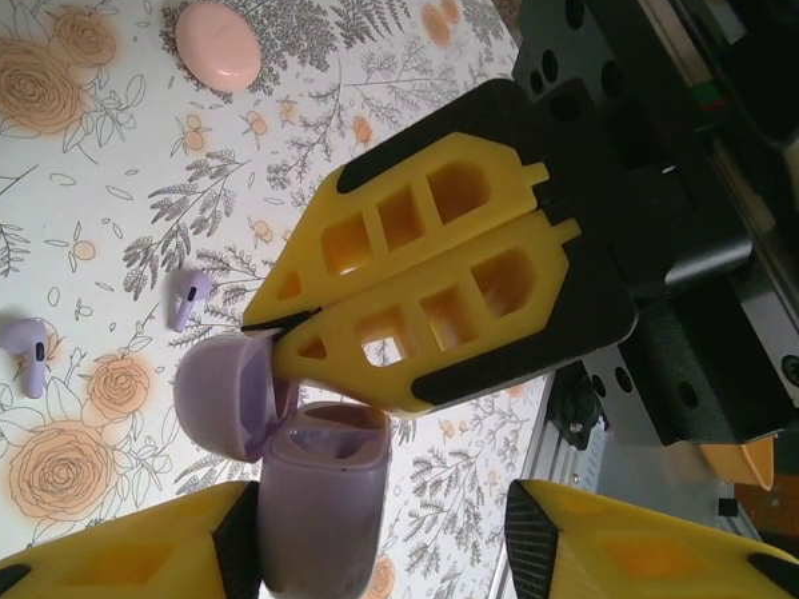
### How far does the hand need to go straight ahead to be even with the small lavender earbud at 20,336 in cm?
11.4 centimetres

### How far does the hand need to go straight ahead to be even with the wallpaper at 103,174 in cm?
18.6 centimetres

### What does the arm have to do, in the gripper's frame, to bring its fingertips to the lid at 231,403 in cm?
2.6 centimetres left; 2.1 centimetres up; 0.1 centimetres forward

### Would the jaws have to travel up or down in the wrist-cam image to be aimed directly at the wallpaper at 103,174?
up

### Give the lateral move that would center the gripper on the lilac charging case at 314,514. Answer in cm.
1.1 centimetres left

### How far laterally do the gripper fingers have to travel to be aligned with the small lavender earbud at 20,336 in cm?
14.6 centimetres left

### With respect to the gripper, is the wallpaper at 103,174 located on the left or on the right?
left

